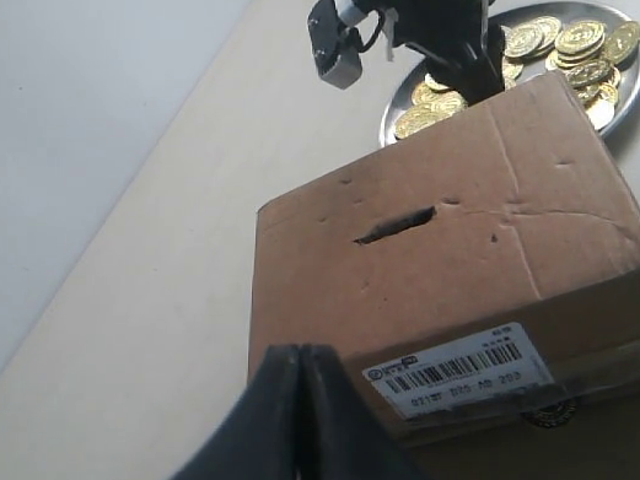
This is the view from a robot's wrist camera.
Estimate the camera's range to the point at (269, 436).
That's 0.08 meters.
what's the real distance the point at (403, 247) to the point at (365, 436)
approx 0.22 meters
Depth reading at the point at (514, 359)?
Depth: 0.27 meters.
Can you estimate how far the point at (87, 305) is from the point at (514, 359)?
Estimated: 0.50 meters.
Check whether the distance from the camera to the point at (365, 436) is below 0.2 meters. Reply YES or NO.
YES
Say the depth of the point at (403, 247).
Close to 0.30 meters.
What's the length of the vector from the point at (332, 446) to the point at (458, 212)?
Around 0.23 meters.
